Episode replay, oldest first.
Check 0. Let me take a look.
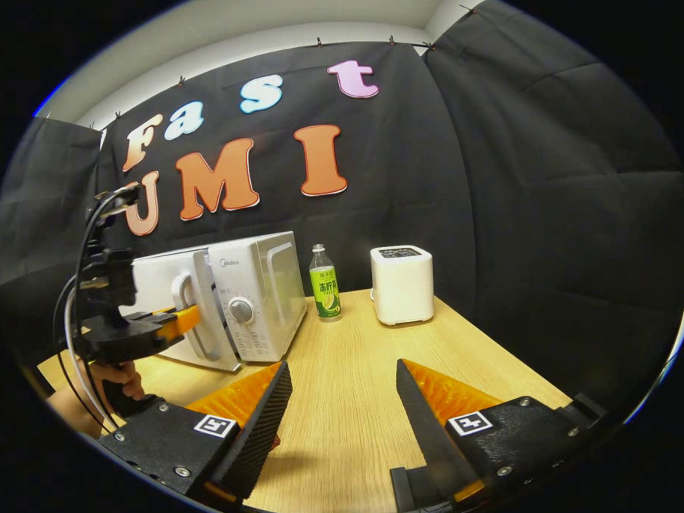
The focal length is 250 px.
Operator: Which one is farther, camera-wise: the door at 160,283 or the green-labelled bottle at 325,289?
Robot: The green-labelled bottle.
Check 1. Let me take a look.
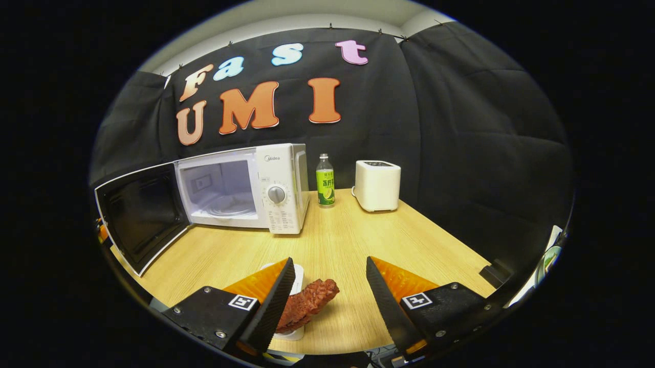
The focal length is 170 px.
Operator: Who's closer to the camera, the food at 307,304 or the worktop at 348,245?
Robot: The food.
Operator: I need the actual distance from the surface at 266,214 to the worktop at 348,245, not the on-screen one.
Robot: Approximately 205 mm.
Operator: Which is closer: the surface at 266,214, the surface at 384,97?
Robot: The surface at 266,214.
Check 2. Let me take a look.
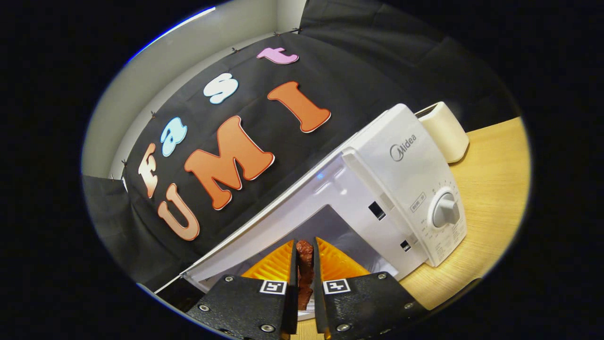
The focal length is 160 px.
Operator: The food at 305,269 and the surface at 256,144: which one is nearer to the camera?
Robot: The food at 305,269.
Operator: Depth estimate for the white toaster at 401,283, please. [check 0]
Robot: Approximately 453 mm.
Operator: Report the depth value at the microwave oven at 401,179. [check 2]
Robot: Approximately 96 mm.
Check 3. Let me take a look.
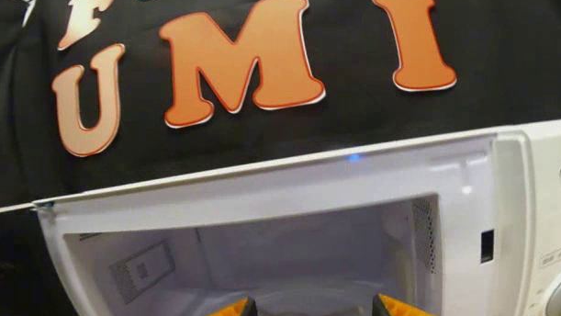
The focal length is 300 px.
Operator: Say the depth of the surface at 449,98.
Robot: Approximately 547 mm.
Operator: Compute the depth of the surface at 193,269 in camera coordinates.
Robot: Approximately 386 mm.
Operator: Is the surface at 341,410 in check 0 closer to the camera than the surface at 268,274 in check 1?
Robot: No.
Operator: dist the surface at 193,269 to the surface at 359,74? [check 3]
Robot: Approximately 511 mm.
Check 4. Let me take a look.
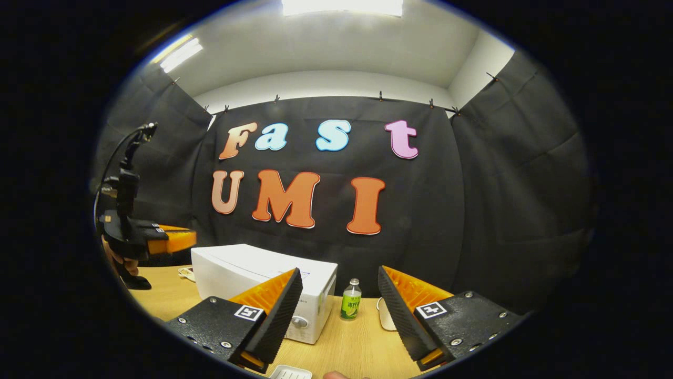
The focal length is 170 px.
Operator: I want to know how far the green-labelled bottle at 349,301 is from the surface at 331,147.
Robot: Approximately 786 mm.
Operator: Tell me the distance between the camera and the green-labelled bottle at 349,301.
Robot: Approximately 433 mm.
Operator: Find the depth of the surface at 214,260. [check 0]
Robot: Approximately 342 mm.
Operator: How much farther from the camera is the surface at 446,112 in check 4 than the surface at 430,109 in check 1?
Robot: 193 mm.
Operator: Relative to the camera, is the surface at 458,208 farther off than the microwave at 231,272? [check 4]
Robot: Yes.
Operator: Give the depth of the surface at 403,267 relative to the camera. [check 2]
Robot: Approximately 130 mm.
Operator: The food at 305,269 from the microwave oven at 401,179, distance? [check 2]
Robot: Approximately 107 mm.
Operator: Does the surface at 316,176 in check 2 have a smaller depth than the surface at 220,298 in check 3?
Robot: Yes.
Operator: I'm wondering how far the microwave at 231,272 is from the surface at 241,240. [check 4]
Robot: Approximately 548 mm.
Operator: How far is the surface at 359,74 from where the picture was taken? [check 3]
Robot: Approximately 569 mm.
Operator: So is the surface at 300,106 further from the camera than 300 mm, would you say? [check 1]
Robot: Yes.
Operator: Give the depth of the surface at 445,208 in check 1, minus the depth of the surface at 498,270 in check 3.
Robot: 569 mm.
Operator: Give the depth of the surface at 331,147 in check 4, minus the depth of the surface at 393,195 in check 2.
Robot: 747 mm.
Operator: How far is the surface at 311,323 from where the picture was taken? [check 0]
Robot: Approximately 561 mm.
